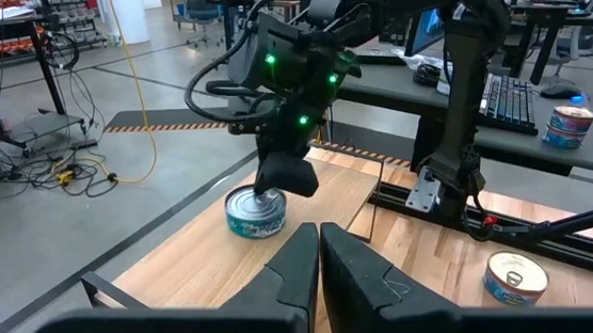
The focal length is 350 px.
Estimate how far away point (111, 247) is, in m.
1.871
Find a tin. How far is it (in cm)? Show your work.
Pixel: (255, 211)
Opposite edges: (225, 211), (285, 211)
Span in pixels = 285 − 225 = 60 px
Physical span ≈ 8.0 cm
Distance = focal length × physical span / span in pixels = 350 × 8.0 / 60 = 46.7 cm
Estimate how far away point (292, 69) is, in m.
0.371
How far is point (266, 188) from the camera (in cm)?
47.5
